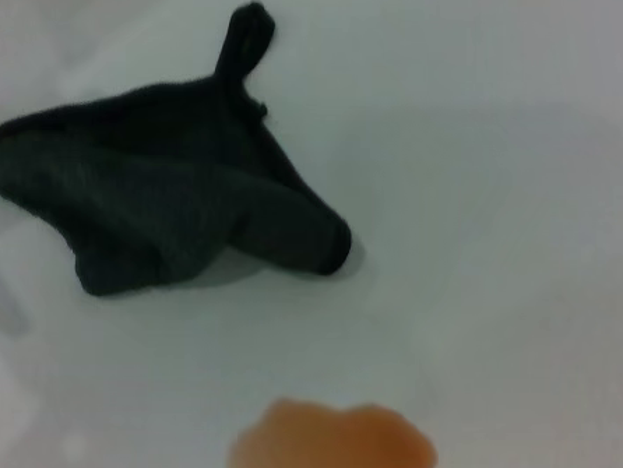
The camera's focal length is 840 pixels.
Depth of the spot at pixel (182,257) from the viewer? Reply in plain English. The camera is 286 millimetres from the spot at pixel (182,257).
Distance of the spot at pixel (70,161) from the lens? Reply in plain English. Roughly 309 millimetres from the viewpoint.
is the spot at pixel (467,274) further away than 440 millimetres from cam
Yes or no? No
